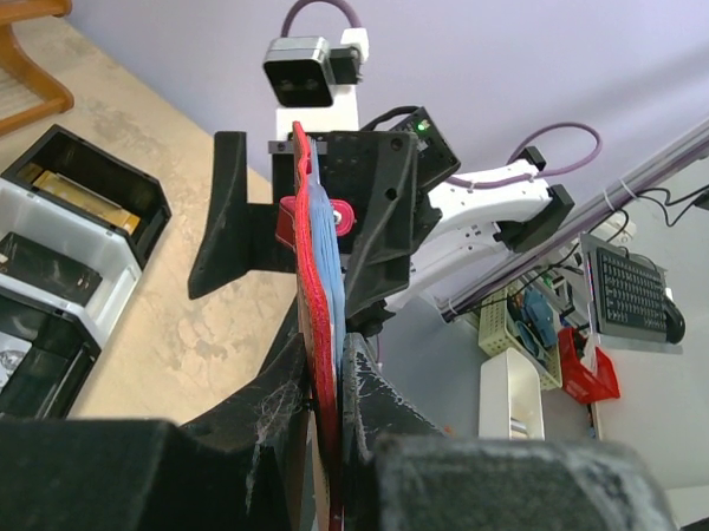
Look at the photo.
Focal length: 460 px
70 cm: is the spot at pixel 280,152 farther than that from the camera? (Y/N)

N

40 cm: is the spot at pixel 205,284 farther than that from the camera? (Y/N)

N

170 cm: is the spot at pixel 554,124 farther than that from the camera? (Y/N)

N

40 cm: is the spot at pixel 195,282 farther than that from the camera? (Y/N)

N

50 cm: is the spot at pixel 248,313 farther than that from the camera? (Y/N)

Y

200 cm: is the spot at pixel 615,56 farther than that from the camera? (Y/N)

N

